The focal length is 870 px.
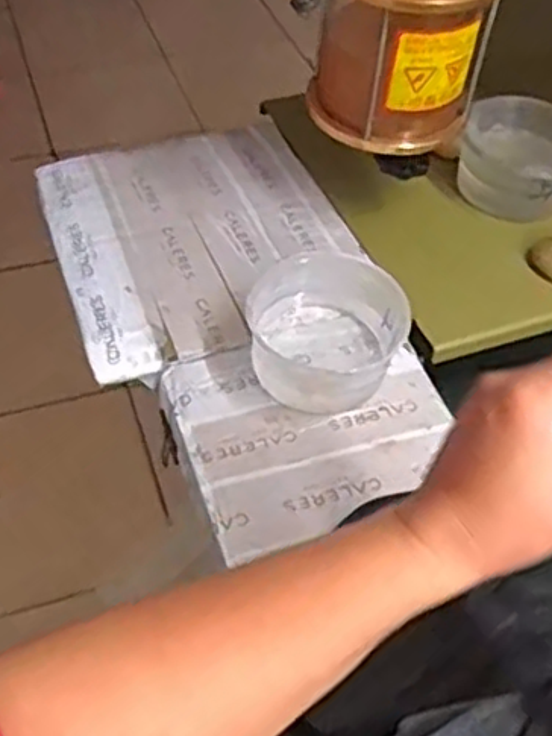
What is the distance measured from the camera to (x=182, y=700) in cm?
36.6

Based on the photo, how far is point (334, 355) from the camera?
2.168 ft

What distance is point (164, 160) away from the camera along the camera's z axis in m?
0.822

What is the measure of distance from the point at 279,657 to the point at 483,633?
18.4 centimetres

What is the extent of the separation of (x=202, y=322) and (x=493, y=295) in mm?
291

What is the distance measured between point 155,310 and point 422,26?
0.294m

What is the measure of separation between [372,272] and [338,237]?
4.88 inches

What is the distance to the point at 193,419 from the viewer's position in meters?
0.629

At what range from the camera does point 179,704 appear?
366 millimetres

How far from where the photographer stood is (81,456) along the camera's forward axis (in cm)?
153.9

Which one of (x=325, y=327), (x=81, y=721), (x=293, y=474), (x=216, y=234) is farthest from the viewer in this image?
(x=216, y=234)

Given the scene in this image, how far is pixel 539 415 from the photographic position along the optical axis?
37.4 centimetres

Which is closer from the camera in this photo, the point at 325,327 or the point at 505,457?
the point at 505,457

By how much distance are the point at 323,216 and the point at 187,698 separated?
1.663 feet

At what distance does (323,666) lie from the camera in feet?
1.253

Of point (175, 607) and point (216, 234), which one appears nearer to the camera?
point (175, 607)

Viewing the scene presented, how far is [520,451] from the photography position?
0.369m

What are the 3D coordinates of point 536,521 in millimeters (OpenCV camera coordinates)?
(107, 63, 371)

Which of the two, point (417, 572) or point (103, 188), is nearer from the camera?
point (417, 572)

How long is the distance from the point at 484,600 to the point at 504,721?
10.8 centimetres

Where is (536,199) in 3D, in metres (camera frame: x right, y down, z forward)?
(0.229, -0.149, 0.769)

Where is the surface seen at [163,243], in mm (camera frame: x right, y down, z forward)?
(-97, -107, 735)

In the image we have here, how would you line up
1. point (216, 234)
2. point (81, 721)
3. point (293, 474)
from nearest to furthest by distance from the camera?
point (81, 721) → point (293, 474) → point (216, 234)
